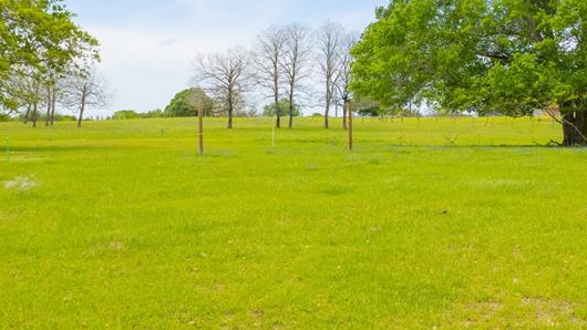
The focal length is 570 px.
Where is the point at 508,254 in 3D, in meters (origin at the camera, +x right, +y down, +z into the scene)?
(3.29, 1.35, 8.48)

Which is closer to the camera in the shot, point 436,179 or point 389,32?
point 436,179

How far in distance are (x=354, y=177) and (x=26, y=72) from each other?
28652mm

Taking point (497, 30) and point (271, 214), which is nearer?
point (271, 214)

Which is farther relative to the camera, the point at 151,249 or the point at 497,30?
the point at 497,30

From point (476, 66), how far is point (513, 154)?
7.58m

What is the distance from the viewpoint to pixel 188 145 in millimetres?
44075

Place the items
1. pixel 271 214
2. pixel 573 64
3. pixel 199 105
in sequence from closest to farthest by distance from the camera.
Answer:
pixel 271 214, pixel 573 64, pixel 199 105

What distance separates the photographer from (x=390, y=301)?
22.7ft

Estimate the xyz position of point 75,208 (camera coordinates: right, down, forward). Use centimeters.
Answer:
(-485, 94, 1356)

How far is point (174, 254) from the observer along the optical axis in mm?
9365

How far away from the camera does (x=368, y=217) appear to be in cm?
1142

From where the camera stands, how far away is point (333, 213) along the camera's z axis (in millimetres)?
11995

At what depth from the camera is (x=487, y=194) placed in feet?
43.1

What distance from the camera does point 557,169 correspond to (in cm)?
1670

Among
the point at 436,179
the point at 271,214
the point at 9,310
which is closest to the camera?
the point at 9,310

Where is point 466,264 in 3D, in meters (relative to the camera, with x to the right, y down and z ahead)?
(2.53, 1.43, 8.16)

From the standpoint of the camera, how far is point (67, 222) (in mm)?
12095

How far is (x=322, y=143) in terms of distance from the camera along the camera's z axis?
42.9m

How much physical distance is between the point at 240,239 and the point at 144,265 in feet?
5.83

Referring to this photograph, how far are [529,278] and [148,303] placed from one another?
4.87 metres

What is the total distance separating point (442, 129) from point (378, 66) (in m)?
45.1

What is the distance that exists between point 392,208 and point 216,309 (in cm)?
604
